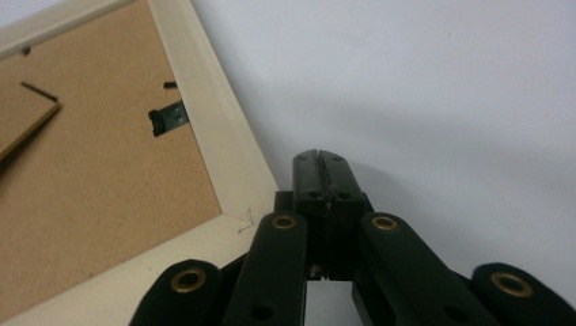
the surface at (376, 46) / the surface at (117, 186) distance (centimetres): 14.3
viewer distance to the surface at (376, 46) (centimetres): 15.6
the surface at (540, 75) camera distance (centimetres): 13.4
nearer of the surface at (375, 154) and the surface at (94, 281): surface at (94, 281)
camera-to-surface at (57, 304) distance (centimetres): 10.1
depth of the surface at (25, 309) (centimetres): 10.5
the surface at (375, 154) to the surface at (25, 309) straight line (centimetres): 14.6
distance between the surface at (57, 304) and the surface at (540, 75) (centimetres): 21.7
